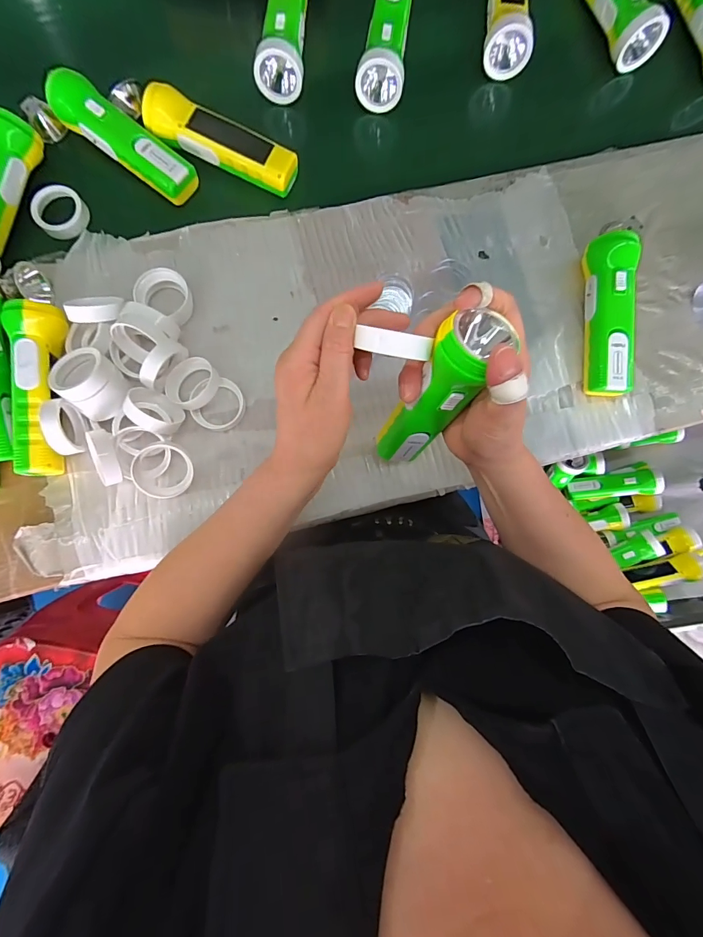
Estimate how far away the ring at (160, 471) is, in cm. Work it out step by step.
Opposite edges: (129, 471), (194, 471)
Real size ≈ 6.4 cm
Apparent size = 194 − 129 = 65 px
Focal length ≈ 390 px
Depth = focal length × real size ÷ apparent size = 390 × 6.4 ÷ 65 = 38.4 cm
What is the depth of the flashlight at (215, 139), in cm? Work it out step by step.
Opposite edges: (115, 85), (294, 182)
Real size ≈ 21.4 cm
Apparent size = √((294 − 115)² + (182 − 85)²) = 204 px
Depth = focal length × real size ÷ apparent size = 390 × 21.4 ÷ 204 = 40.9 cm
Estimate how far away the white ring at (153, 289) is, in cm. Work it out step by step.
Opposite edges: (137, 279), (193, 308)
Real size ≈ 6.6 cm
Apparent size = √((193 − 137)² + (308 − 279)²) = 63 px
Depth = focal length × real size ÷ apparent size = 390 × 6.6 ÷ 63 = 40.9 cm
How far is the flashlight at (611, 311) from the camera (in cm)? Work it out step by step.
Opposite edges: (613, 227), (603, 397)
Real size ≈ 18.3 cm
Apparent size = √((613 − 603)² + (397 − 227)²) = 170 px
Depth = focal length × real size ÷ apparent size = 390 × 18.3 ÷ 170 = 42.0 cm
